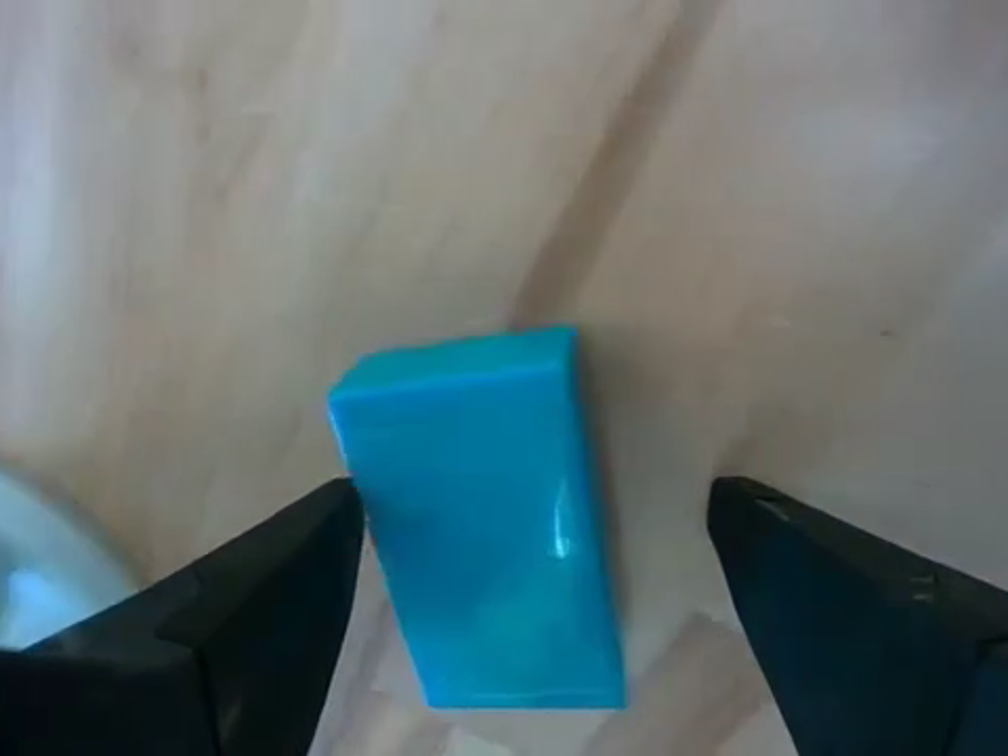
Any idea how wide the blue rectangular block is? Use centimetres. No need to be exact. 3
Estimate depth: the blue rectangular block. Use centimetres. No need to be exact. 9
